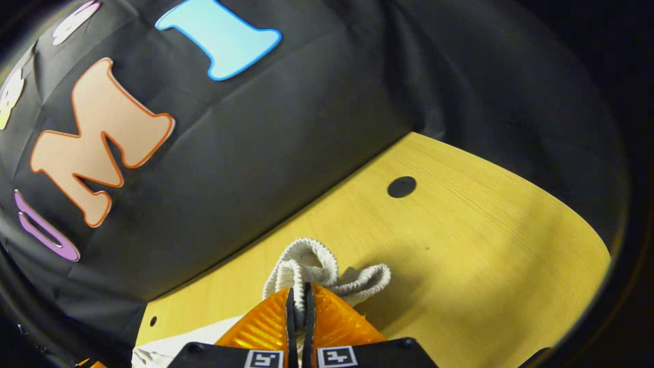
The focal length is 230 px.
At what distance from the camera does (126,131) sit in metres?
0.294

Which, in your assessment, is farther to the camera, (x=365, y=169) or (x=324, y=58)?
(x=365, y=169)

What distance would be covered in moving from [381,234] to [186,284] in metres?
0.665

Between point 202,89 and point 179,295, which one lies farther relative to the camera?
point 179,295

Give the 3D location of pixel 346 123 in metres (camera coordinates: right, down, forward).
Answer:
(0.048, -0.158, 0.495)

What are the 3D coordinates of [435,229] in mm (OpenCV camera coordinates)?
(178, 80, 321)

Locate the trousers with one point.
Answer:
[316,265]

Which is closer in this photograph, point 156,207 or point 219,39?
point 219,39

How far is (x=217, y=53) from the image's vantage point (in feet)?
1.005

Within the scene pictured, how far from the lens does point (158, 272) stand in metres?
0.492

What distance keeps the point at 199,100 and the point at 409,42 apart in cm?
52.2

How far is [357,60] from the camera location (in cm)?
41.7

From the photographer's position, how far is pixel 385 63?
45.0 cm

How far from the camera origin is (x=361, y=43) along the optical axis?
0.395 m

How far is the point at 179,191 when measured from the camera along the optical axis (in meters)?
0.412

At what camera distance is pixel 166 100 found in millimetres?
306

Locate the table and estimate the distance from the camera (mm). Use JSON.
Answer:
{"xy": [474, 251], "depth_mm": 249}

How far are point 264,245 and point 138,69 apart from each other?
1.844 feet

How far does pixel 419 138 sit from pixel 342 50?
322mm
